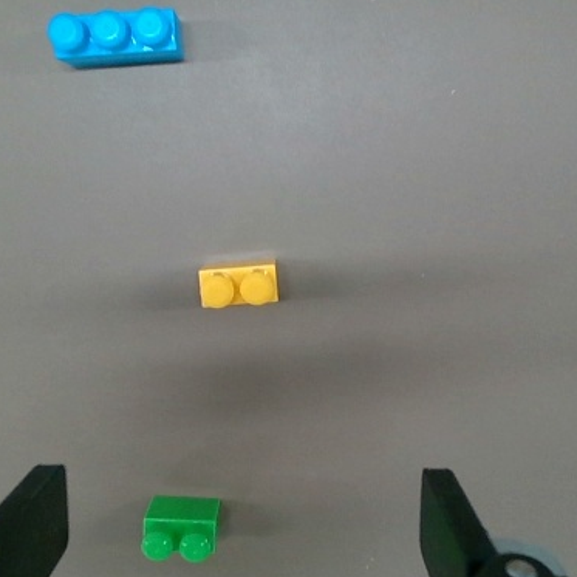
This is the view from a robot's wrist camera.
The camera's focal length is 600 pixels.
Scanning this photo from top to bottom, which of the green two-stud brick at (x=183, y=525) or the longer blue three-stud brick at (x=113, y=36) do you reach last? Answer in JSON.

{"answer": "the green two-stud brick"}

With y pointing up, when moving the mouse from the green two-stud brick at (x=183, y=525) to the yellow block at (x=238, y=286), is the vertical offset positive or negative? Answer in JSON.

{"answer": "positive"}

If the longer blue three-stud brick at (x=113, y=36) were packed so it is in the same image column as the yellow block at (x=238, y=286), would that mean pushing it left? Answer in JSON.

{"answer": "no"}

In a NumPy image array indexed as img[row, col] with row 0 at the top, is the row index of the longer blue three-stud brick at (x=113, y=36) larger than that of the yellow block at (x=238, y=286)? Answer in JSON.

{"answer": "no"}

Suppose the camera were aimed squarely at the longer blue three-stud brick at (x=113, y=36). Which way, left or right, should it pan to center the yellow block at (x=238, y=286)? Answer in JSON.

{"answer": "right"}

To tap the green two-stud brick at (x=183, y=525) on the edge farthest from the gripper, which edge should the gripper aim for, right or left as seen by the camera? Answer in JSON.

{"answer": "left"}

